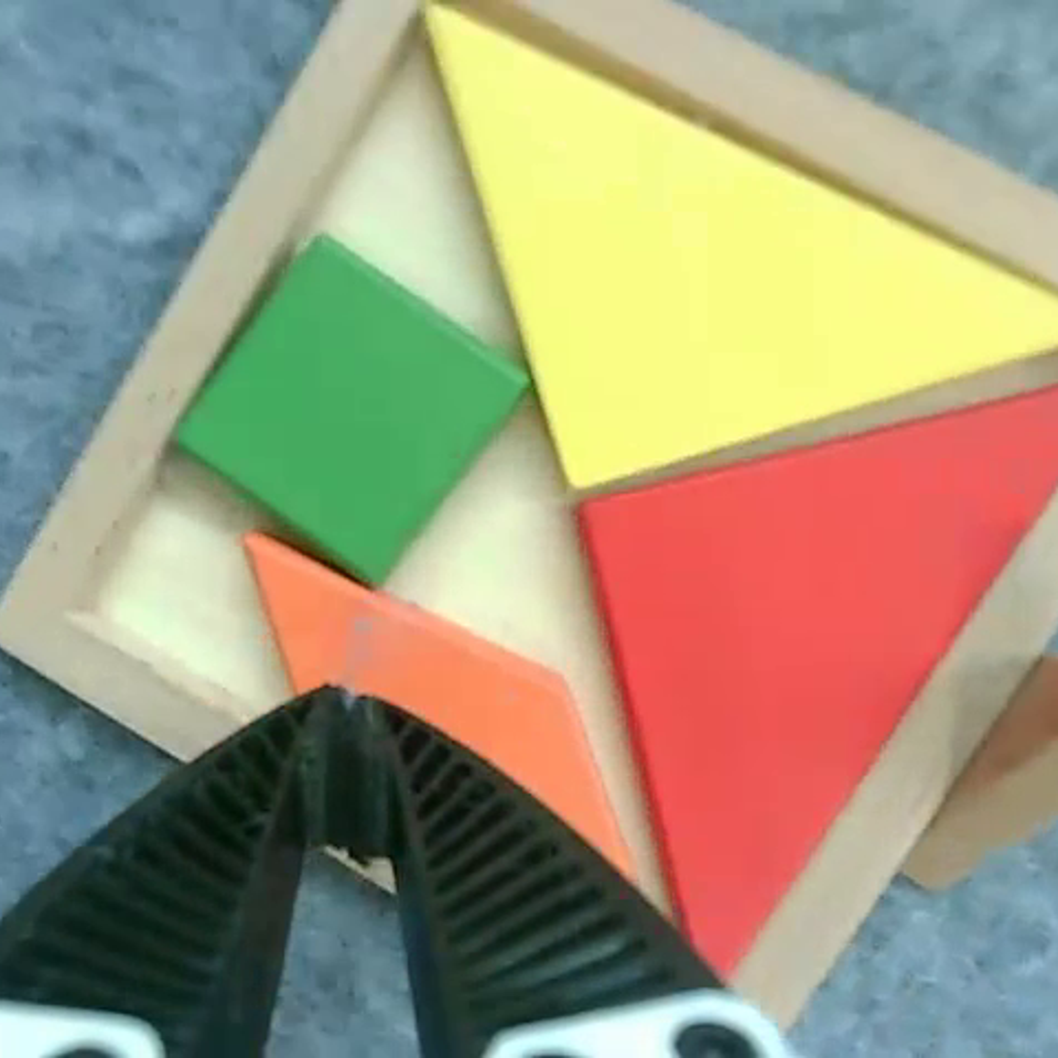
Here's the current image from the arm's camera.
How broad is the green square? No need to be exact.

around 4 cm

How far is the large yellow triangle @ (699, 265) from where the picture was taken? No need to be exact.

around 13 cm

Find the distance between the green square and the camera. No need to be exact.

around 13 cm

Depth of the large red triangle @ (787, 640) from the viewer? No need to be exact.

around 13 cm

